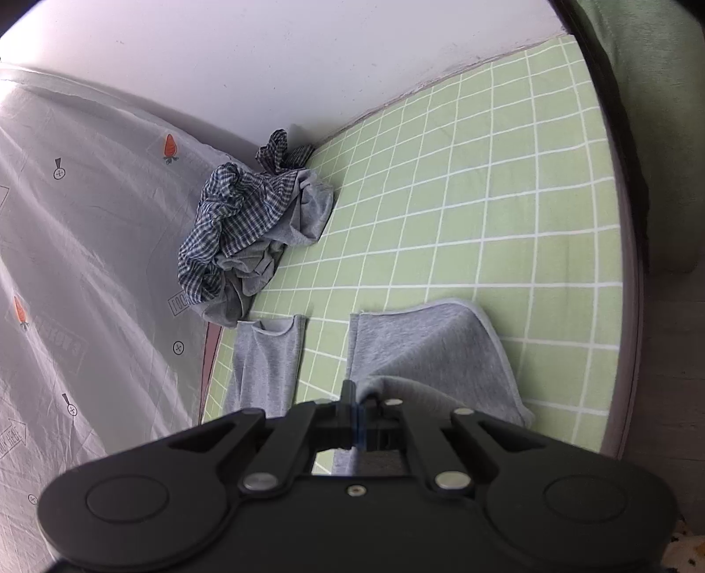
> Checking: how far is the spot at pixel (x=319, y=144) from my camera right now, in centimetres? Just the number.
55.9
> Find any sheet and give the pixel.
(x=484, y=211)
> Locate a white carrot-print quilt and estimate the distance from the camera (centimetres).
(x=88, y=246), 48.0 cm
